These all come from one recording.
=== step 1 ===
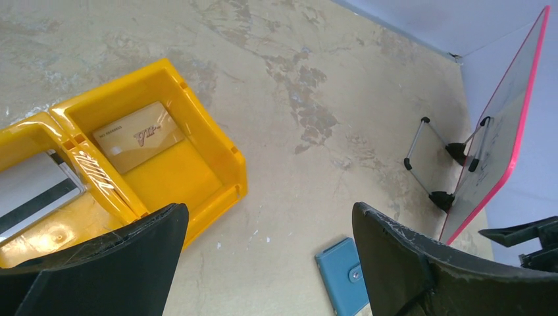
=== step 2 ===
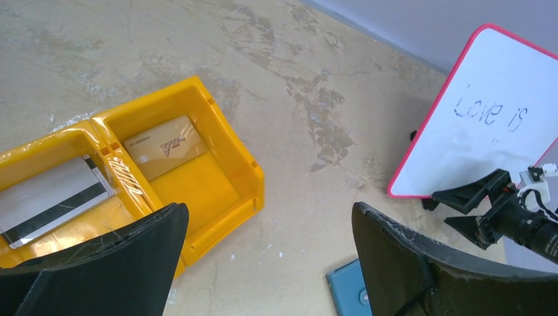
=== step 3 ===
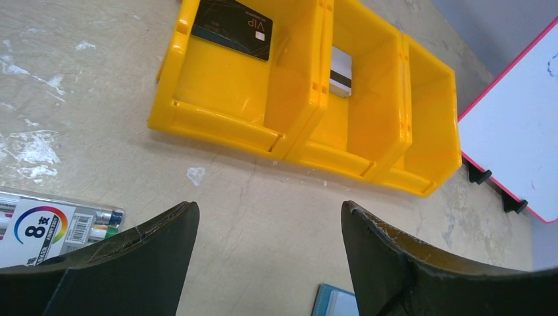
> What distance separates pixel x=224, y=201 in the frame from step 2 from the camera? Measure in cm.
38.1 centimetres
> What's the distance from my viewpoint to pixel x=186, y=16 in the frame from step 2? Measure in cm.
42.3 centimetres
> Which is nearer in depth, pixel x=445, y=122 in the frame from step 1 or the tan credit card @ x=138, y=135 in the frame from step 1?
the tan credit card @ x=138, y=135 in the frame from step 1
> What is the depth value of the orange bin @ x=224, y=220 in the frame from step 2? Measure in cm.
33.3 centimetres
